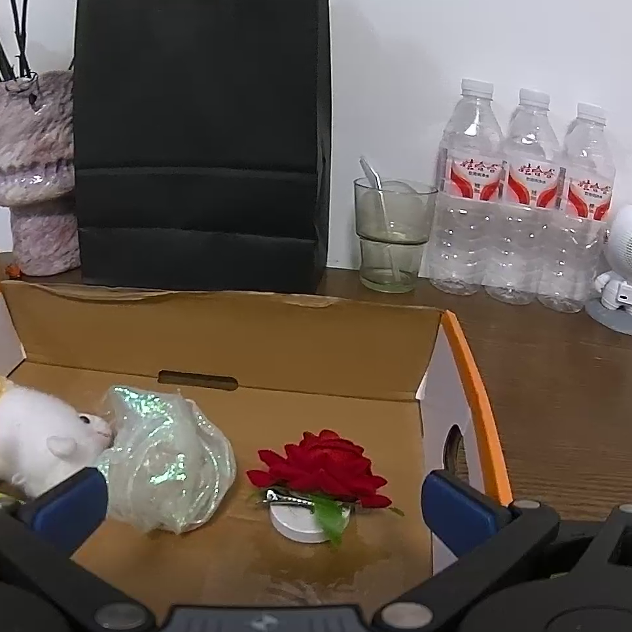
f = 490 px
To sit at the horizontal centre of the frame, the shiny iridescent plastic bag at <167, 462> should move right.
If the robot picked up the yellow-and-white plush toy, it would carry it to the red fabric rose by moving it to the right in the frame.
